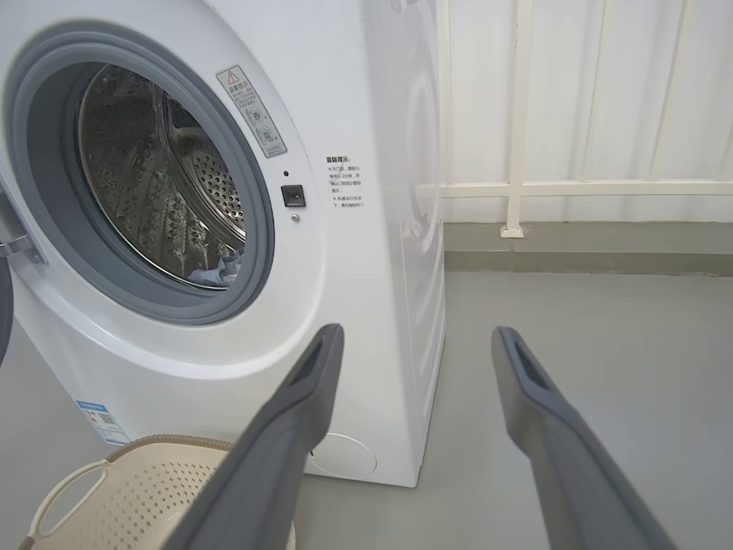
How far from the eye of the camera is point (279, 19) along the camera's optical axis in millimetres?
284

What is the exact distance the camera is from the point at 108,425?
0.66 metres

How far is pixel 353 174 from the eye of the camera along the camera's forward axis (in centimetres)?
32.8

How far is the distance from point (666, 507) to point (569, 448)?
0.62 m

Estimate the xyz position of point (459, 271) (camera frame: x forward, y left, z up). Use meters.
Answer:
(1.120, -0.282, 0.010)

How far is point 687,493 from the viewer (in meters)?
0.47

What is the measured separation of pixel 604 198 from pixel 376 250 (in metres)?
1.07

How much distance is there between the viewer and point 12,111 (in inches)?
16.42

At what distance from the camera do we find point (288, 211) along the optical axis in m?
0.39

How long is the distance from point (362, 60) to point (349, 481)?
57.5 cm

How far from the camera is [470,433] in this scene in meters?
0.63

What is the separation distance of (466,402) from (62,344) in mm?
652

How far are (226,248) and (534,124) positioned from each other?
85.2cm

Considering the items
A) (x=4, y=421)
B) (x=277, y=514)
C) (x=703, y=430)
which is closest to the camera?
(x=277, y=514)

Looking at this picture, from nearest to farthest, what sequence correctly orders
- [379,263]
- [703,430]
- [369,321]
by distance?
[379,263], [369,321], [703,430]

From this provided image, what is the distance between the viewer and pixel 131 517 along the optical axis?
544mm

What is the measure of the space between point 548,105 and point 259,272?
923 millimetres

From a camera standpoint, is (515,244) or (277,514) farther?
(515,244)

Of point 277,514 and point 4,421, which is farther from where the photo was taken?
point 4,421

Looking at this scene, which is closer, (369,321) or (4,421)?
(369,321)

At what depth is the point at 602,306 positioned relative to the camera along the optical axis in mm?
873

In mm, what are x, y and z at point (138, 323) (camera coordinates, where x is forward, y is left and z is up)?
(536, 309, -66)

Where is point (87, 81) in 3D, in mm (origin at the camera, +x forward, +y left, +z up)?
(442, 317, 220)
